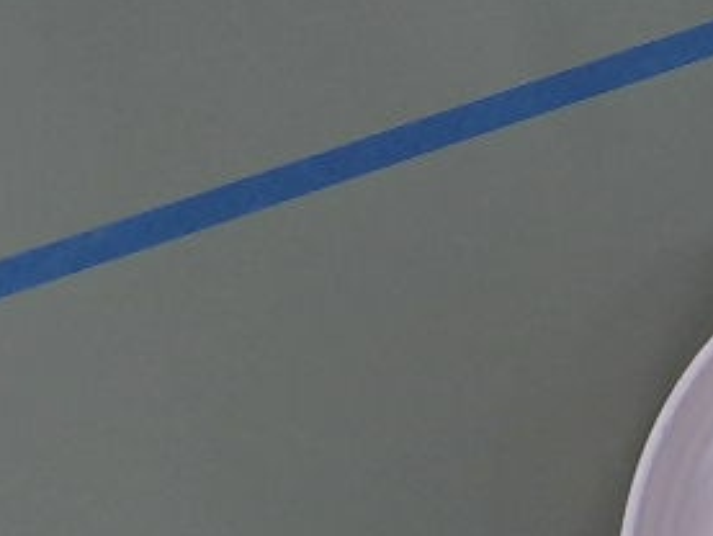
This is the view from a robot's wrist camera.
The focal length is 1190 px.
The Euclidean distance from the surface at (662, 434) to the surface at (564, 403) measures 33 mm.
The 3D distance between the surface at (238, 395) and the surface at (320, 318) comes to 32 mm.
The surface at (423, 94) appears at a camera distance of 353 mm.
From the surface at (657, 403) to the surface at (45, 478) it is 175 mm.
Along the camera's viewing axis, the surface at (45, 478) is 341 mm out.
